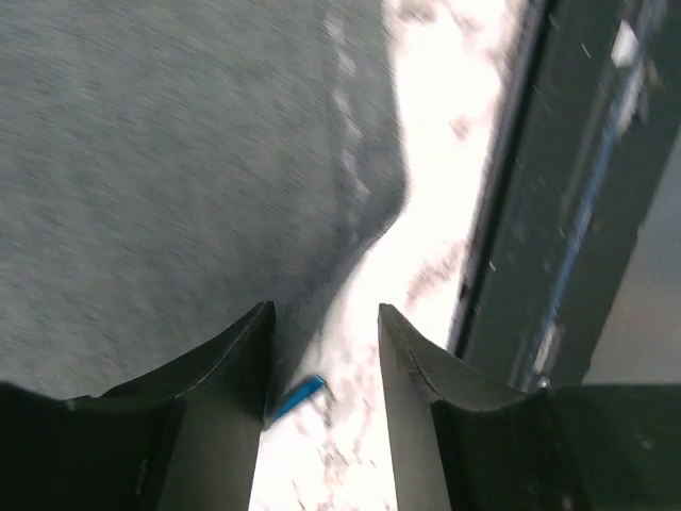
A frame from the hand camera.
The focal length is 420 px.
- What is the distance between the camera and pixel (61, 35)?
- Pixel (61, 35) sits about 11.0 centimetres away.
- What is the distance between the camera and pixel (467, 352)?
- Pixel (467, 352) sits about 23.7 centimetres away.
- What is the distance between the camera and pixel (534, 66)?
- Pixel (534, 66) sits about 18.6 centimetres away.
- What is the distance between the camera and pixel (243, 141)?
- Pixel (243, 141) sits about 14.0 centimetres away.
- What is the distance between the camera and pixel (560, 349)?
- Pixel (560, 349) sits about 27.3 centimetres away.
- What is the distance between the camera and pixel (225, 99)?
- Pixel (225, 99) sits about 13.3 centimetres away.
